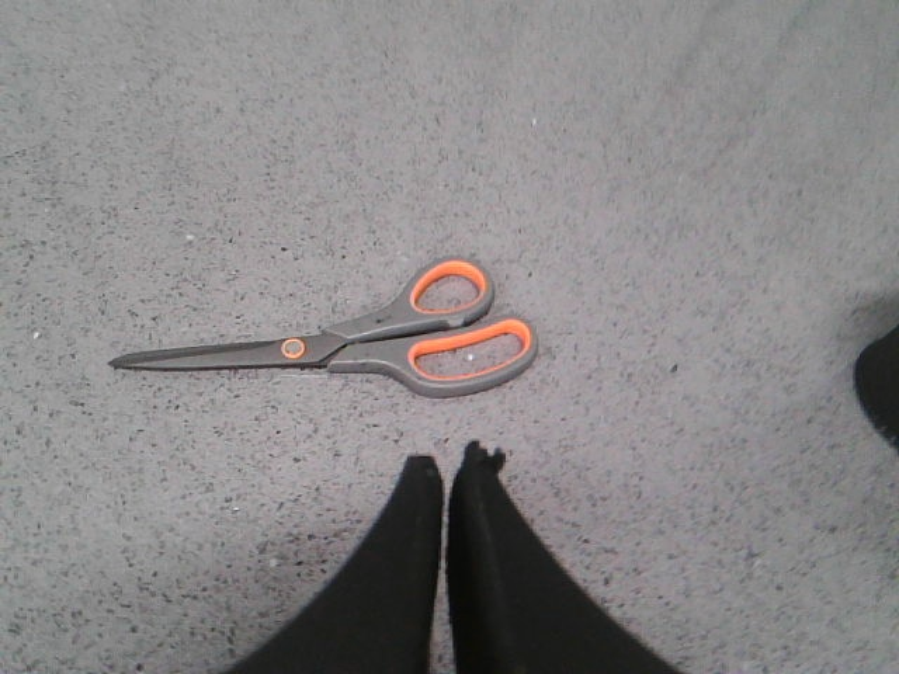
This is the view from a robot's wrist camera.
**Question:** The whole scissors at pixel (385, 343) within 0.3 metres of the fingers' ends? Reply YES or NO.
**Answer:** YES.

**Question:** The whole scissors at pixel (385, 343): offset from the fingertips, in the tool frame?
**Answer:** 0.028 metres to the left, then 0.063 metres down, then 0.214 metres forward.

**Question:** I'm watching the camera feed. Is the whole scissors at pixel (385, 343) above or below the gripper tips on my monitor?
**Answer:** Above.

